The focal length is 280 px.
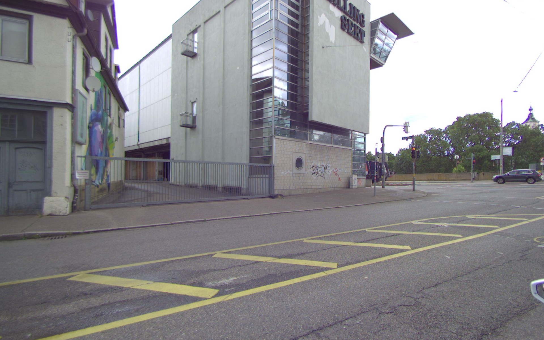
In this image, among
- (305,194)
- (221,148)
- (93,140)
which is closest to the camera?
(93,140)

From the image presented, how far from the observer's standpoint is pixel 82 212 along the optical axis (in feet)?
31.4

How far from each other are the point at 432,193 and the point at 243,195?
1173 centimetres

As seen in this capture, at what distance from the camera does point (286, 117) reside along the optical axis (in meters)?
18.6

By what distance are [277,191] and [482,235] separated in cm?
1236

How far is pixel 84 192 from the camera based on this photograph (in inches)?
410

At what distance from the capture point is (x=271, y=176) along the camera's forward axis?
56.6 ft

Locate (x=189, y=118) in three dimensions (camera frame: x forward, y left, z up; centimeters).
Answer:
(2497, 759, 465)

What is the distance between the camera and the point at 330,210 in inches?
425

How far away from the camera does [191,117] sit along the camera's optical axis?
2490 centimetres

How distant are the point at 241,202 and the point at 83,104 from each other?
25.0ft

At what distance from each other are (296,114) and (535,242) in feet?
51.9

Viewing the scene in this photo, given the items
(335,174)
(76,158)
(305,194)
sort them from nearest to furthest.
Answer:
(76,158) < (305,194) < (335,174)

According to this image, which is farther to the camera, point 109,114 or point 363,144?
point 363,144

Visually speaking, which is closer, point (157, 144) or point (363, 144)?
point (363, 144)

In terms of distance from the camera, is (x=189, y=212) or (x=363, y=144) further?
(x=363, y=144)

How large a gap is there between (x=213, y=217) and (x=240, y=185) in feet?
31.7

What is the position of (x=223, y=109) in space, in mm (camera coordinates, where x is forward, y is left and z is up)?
(21262, 3877, 4592)

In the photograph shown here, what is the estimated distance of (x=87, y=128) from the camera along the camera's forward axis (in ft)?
41.1

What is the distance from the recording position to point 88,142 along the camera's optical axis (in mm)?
12803

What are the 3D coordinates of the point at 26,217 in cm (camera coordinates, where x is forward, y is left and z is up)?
(837, 744, -132)

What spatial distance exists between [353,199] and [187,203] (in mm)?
8529

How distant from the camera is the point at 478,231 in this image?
6814mm
